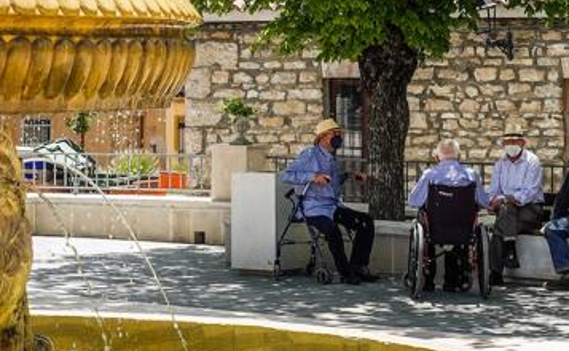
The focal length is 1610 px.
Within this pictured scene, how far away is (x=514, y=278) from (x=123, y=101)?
37.4ft

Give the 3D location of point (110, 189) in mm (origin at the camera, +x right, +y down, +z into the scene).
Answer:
(-2346, 184, 21868)

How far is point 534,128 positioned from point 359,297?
9.12 metres

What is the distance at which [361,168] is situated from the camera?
22941 millimetres

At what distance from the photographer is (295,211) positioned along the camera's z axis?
53.3ft

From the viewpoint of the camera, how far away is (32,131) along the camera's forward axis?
4654 cm

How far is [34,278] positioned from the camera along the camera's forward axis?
16603 millimetres

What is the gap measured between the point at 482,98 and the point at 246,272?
772 cm

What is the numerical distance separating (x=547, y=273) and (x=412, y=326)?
3513 mm

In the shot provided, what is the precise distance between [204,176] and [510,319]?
9.90 meters

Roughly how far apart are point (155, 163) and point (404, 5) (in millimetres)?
5866

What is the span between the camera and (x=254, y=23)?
2516 centimetres

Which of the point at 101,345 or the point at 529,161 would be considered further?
the point at 529,161

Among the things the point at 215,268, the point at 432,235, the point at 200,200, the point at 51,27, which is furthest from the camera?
the point at 200,200

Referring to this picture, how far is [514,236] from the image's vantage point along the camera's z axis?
52.4 feet

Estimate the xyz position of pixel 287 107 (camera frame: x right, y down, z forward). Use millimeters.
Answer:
(50, -1045, 24936)

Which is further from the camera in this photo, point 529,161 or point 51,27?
point 529,161

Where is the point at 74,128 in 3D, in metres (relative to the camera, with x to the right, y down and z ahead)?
(-5.04, -1.13, 38.83)

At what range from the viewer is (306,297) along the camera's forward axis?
14.9 meters

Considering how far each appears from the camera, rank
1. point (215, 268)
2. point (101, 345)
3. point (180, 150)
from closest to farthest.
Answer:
point (101, 345)
point (215, 268)
point (180, 150)

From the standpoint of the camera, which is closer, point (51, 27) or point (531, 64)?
point (51, 27)

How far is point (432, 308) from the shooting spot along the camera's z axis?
1388 cm

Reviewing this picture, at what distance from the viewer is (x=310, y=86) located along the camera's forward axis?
24.8 metres
